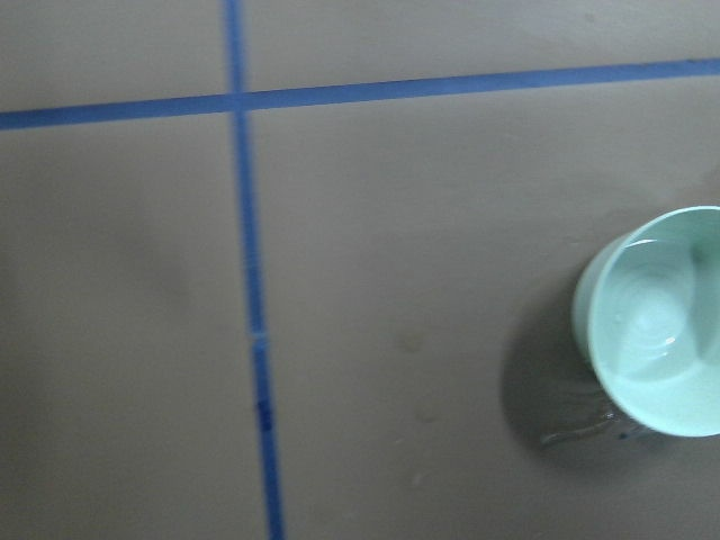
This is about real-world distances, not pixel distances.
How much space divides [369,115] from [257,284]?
11.5 centimetres

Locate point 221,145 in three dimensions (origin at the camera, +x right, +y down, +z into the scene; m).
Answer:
(-0.078, -0.071, 0.292)

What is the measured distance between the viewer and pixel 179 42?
0.941 ft

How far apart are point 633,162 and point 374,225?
0.16m

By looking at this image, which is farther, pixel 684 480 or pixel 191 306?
pixel 684 480

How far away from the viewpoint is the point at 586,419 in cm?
31.2

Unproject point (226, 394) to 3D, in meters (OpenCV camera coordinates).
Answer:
(-0.077, 0.069, 0.300)

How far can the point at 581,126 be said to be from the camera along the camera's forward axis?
30.3 centimetres

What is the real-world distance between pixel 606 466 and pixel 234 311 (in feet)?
0.79

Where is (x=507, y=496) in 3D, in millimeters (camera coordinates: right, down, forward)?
(88, 134, 313)

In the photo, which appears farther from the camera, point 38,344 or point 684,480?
point 684,480

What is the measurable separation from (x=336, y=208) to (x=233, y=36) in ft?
0.36

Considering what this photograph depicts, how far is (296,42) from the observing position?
0.953 ft

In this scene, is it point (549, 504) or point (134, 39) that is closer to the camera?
point (134, 39)

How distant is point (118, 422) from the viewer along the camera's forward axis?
29.7 cm

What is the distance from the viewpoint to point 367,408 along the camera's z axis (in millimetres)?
305

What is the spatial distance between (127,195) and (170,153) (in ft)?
0.11

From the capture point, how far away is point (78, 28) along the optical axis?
28.3cm

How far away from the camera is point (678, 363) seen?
1.005ft

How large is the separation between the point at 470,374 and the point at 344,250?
10.4 cm

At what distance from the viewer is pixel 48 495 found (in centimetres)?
29.7
